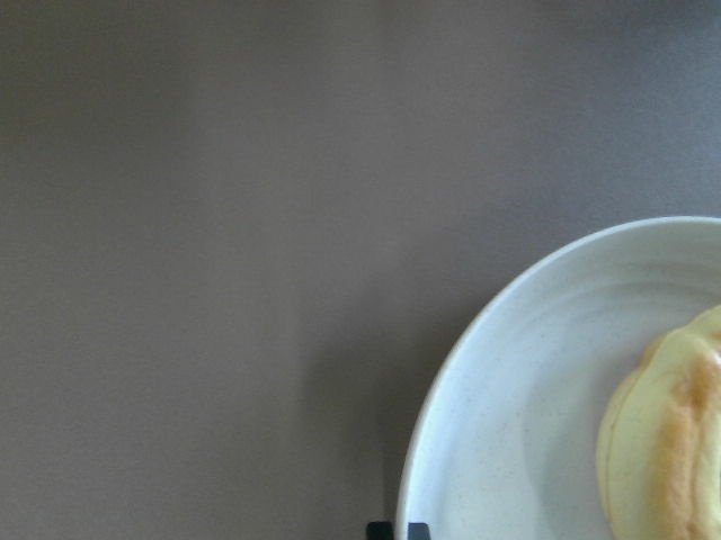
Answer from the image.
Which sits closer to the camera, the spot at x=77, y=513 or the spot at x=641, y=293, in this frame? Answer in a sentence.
The spot at x=77, y=513 is closest.
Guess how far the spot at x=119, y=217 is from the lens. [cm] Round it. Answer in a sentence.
The camera is 16 cm from the spot at x=119, y=217.
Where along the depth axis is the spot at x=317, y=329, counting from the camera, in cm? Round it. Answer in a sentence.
I'd say 17 cm.
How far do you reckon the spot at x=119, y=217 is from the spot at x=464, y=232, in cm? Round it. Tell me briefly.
Around 11 cm.
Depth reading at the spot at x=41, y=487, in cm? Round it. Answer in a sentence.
It's about 15 cm away.
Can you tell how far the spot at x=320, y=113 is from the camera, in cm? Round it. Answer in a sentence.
The depth is 17 cm.
